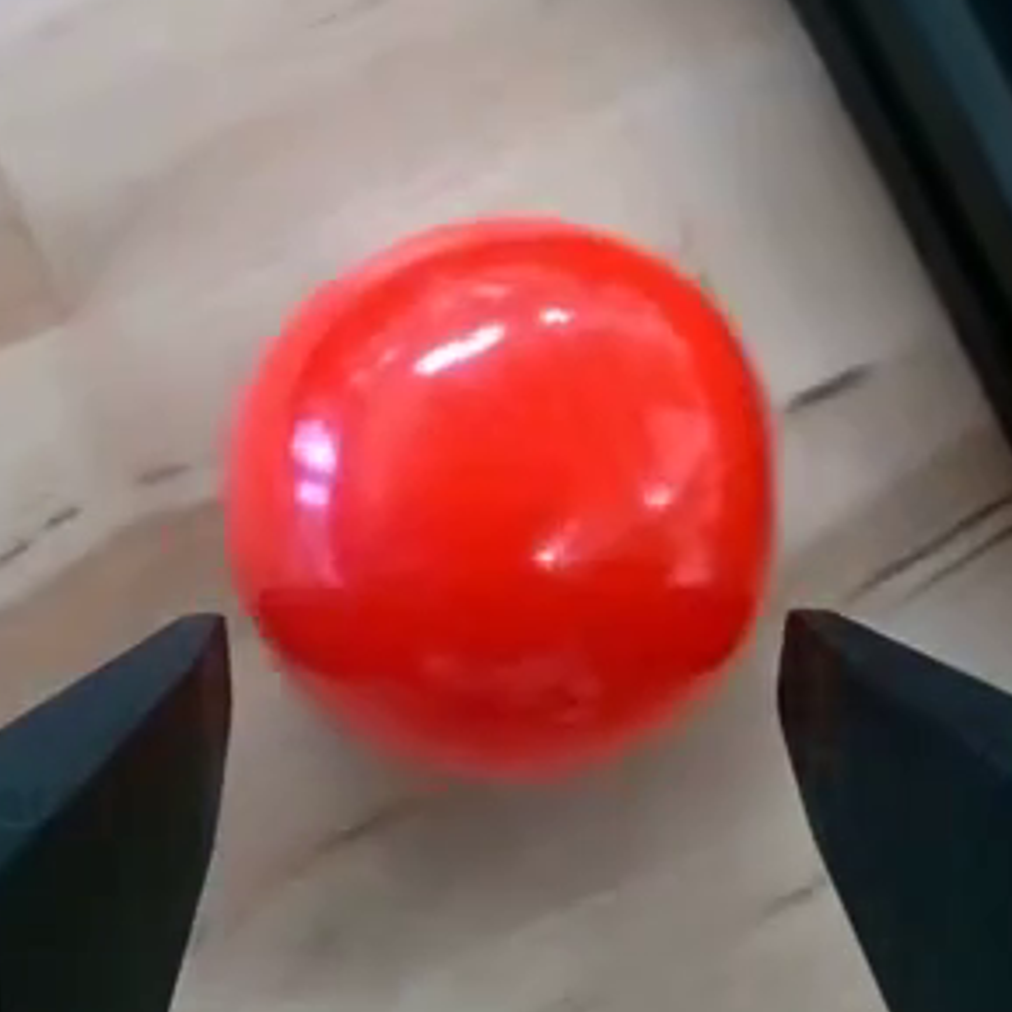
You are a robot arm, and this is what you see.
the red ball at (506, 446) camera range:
10.3 cm
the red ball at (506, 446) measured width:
5.2 cm
